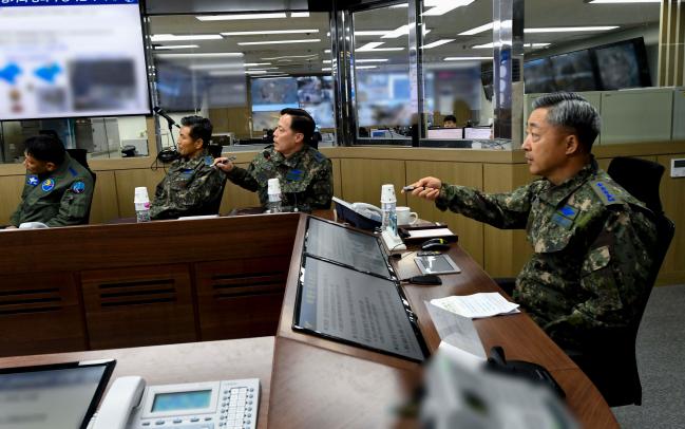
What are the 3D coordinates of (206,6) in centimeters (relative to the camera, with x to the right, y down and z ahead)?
(-120, -182, 459)

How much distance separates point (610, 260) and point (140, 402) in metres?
1.23

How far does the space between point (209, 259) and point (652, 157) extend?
3.17 m

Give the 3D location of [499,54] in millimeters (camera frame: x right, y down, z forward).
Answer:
(1106, -1124, 3672)

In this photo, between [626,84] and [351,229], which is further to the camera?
[626,84]

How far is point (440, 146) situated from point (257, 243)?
94.7 inches

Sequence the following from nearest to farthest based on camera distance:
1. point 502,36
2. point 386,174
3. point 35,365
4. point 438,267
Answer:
point 35,365
point 438,267
point 502,36
point 386,174

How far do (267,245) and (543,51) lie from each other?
3.82 metres

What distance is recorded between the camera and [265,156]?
11.7ft

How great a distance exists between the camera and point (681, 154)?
12.1 feet

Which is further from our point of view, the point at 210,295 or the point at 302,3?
the point at 302,3

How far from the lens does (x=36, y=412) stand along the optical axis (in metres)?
0.93

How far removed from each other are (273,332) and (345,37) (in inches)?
130

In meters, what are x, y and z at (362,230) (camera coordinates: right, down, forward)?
(0.09, 0.07, 2.24)

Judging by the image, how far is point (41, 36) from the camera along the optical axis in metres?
3.87

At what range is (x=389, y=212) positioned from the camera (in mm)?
2291

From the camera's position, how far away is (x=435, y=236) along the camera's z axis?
2.23 metres

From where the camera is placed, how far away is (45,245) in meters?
2.12

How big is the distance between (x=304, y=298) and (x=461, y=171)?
302 cm

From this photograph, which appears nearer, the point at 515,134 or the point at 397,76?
the point at 515,134

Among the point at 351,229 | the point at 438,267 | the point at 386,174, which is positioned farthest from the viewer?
the point at 386,174

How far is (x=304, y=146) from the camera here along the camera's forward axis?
11.3 feet

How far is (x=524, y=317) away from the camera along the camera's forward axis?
137 centimetres
